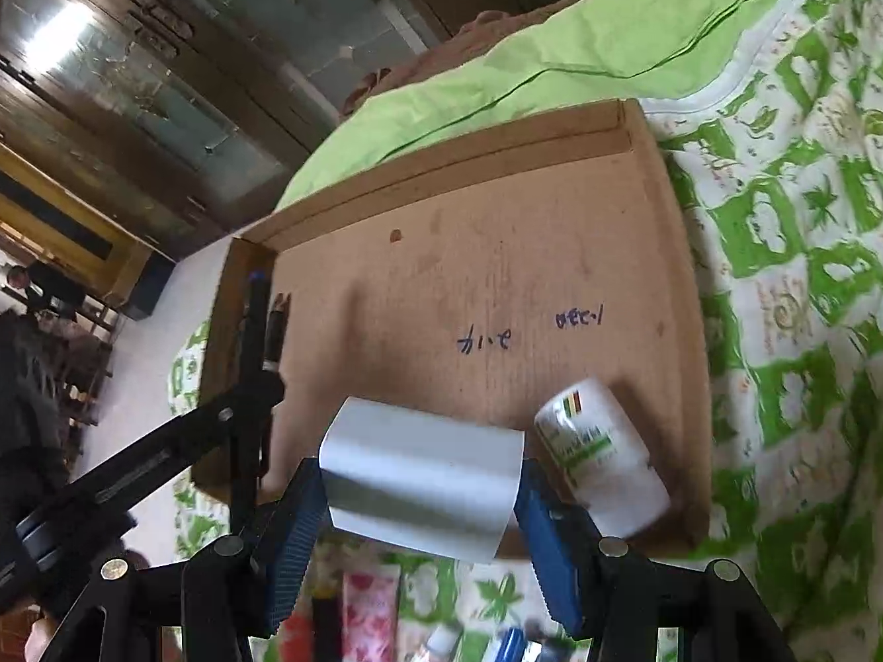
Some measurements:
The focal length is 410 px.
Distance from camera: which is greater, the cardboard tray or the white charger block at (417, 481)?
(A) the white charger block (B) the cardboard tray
B
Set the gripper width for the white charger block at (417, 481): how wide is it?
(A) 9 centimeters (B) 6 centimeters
B
